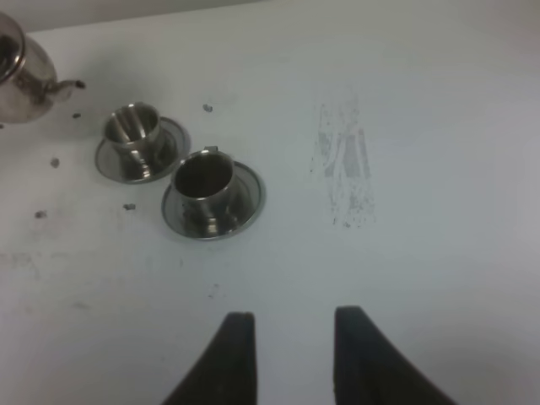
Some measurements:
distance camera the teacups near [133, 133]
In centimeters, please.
52.1 centimeters.
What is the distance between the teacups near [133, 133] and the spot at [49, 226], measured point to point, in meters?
0.122 meters.
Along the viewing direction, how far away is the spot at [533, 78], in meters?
0.536 meters.
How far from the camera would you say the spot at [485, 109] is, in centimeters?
51.7 centimeters.
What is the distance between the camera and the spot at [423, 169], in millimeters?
479 millimeters.
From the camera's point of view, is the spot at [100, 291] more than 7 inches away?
Yes.
